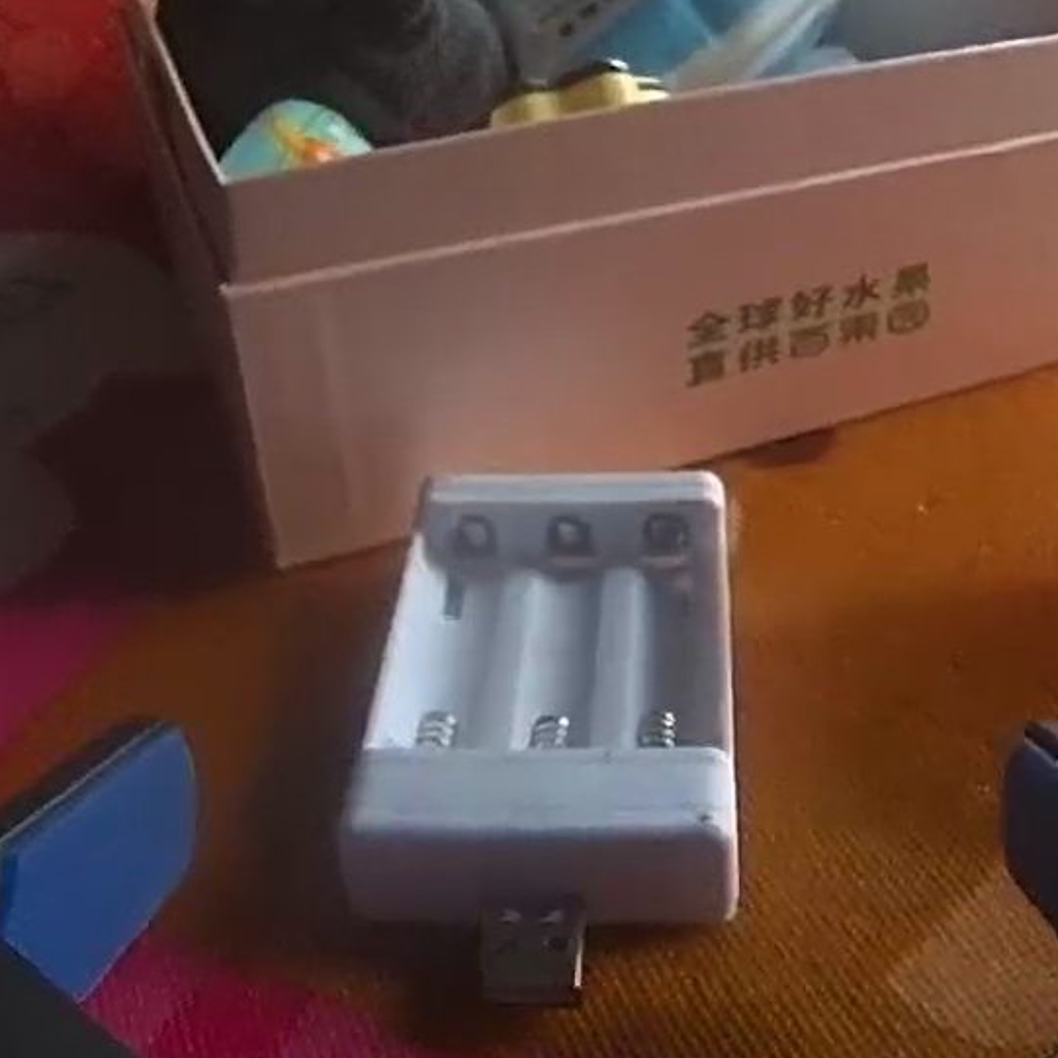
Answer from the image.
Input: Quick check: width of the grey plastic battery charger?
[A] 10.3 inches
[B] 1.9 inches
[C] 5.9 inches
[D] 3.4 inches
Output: B
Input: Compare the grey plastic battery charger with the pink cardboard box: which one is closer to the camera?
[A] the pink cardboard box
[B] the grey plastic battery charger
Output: B
